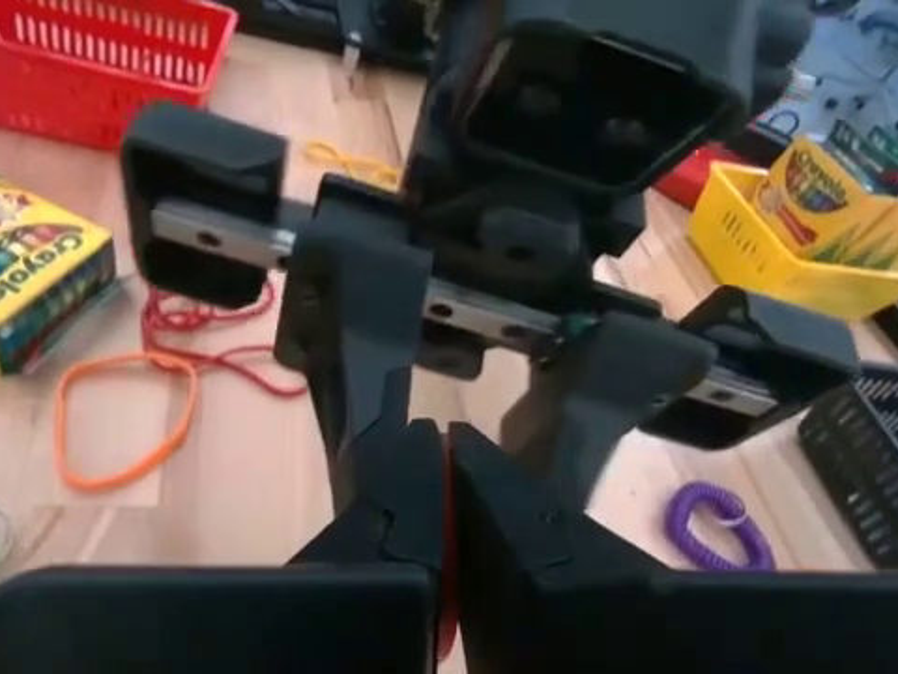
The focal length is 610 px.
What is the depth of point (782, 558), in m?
0.297
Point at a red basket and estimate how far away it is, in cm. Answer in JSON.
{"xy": [49, 68], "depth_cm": 30.6}
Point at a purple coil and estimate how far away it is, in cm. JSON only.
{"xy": [698, 495], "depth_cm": 29.6}
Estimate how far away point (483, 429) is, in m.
0.296
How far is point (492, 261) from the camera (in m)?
0.151
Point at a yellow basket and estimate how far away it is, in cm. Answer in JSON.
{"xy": [842, 291], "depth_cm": 42.3}
